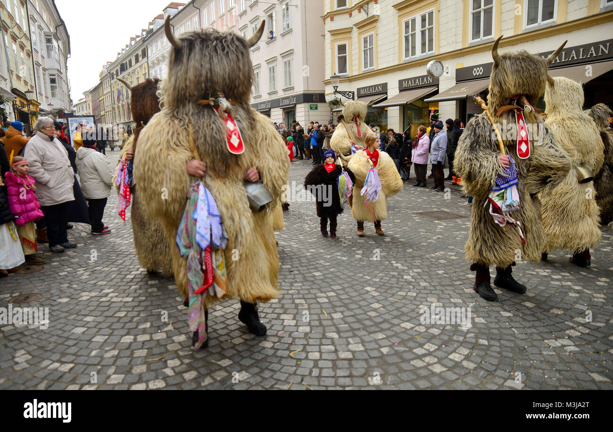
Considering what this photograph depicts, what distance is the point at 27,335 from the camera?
327 cm

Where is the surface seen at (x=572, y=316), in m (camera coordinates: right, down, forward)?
(2.43, 0.91, 3.46)

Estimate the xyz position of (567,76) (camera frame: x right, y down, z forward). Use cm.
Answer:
(745, -398, 1081)

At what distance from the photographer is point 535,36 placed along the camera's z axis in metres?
12.3

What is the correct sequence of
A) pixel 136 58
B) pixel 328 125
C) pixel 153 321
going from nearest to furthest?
pixel 153 321 → pixel 328 125 → pixel 136 58

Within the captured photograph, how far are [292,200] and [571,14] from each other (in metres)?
10.0

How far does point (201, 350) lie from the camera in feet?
9.93

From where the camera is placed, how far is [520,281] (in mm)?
4281

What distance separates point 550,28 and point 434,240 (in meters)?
10.1

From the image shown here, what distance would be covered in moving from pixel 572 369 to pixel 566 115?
3.42 meters

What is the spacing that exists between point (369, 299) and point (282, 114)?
85.7 feet

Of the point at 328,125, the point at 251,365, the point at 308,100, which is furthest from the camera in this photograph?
the point at 308,100

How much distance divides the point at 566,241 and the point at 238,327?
3.98 metres

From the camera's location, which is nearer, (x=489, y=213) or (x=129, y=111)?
(x=489, y=213)

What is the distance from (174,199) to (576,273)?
457 cm

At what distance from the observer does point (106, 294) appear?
13.5ft

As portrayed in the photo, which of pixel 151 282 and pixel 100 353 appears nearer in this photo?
pixel 100 353

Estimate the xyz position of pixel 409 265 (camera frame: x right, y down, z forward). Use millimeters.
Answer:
(1327, 644, 4902)

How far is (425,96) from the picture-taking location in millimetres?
17500

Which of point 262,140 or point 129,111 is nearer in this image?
point 262,140

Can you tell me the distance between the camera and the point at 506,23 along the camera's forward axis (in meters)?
13.1

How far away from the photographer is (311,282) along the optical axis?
439cm

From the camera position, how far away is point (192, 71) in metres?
2.68
